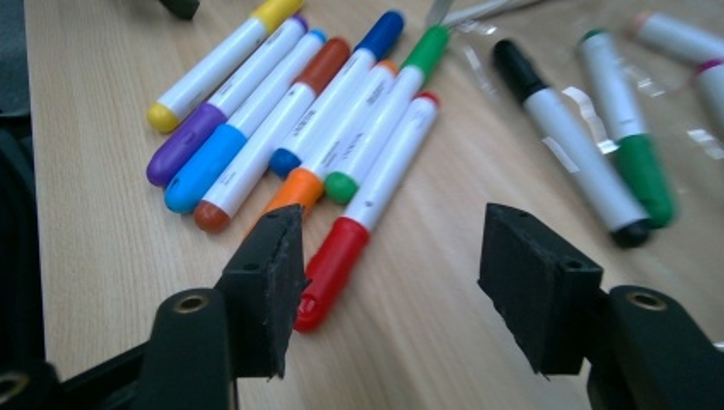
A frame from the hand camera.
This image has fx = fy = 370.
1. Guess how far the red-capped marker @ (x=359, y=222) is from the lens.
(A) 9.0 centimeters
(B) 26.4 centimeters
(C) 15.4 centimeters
C
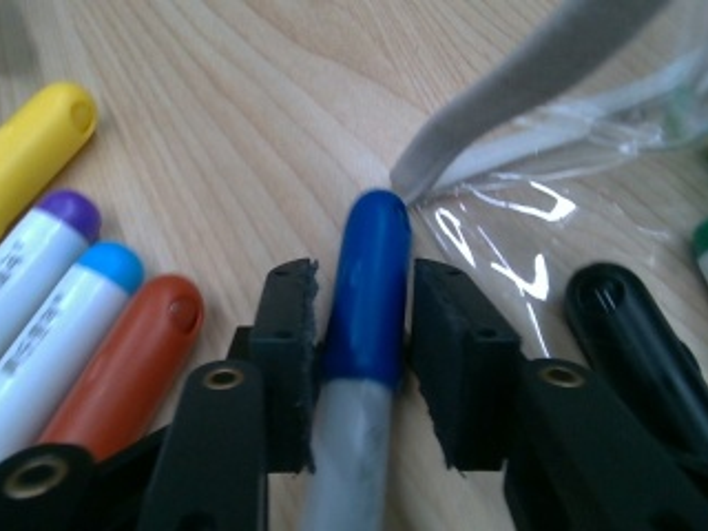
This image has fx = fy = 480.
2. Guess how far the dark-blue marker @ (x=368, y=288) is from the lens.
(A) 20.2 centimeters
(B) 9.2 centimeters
B
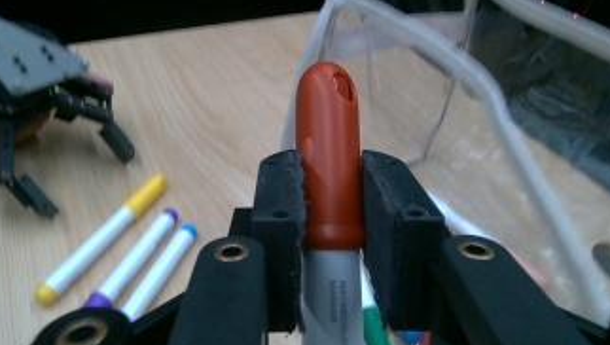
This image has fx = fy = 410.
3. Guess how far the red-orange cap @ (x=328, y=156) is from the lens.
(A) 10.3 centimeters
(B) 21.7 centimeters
A
